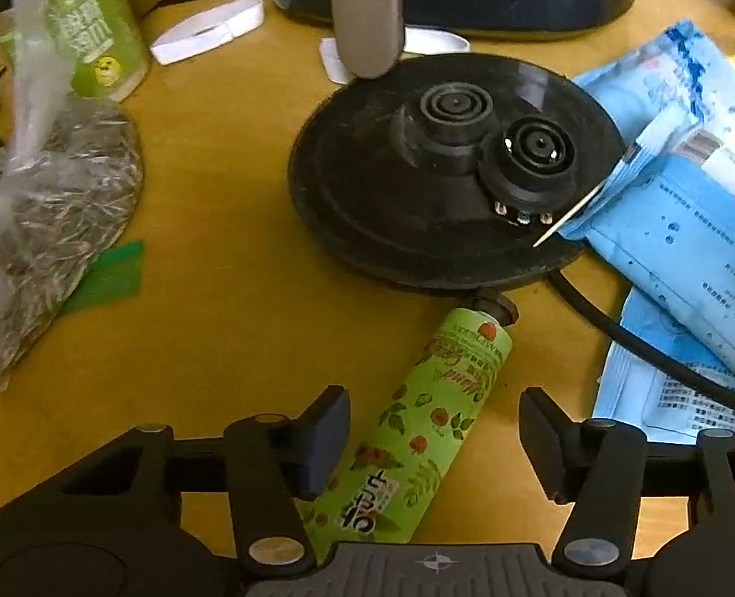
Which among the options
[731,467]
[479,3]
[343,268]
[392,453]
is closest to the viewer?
[731,467]

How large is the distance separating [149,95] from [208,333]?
19.4 cm

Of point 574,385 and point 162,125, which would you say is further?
point 162,125

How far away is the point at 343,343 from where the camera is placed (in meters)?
0.195

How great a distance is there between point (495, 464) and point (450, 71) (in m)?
0.181

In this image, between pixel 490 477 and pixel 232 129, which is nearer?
pixel 490 477

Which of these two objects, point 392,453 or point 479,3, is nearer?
point 392,453

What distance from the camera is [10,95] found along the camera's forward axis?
0.361m

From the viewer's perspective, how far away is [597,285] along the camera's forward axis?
7.37 inches

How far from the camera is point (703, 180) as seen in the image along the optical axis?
6.18 inches

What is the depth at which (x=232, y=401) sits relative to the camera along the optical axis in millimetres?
190

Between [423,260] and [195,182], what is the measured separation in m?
0.133

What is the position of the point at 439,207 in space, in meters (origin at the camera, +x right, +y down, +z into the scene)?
(0.027, -0.035, 0.201)

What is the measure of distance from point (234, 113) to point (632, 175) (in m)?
0.211

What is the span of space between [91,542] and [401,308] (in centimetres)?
15.1

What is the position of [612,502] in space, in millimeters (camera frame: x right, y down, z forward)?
(33, 29, 65)

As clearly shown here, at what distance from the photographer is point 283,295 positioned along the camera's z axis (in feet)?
0.690

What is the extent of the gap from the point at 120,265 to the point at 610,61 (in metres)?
0.270

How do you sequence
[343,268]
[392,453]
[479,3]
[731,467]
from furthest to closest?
1. [479,3]
2. [343,268]
3. [392,453]
4. [731,467]

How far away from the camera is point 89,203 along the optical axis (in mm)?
236

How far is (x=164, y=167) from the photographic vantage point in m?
0.268

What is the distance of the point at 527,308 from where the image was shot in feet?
0.619

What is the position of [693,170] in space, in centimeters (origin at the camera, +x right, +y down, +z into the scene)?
(11.3, -4.5, 16.0)
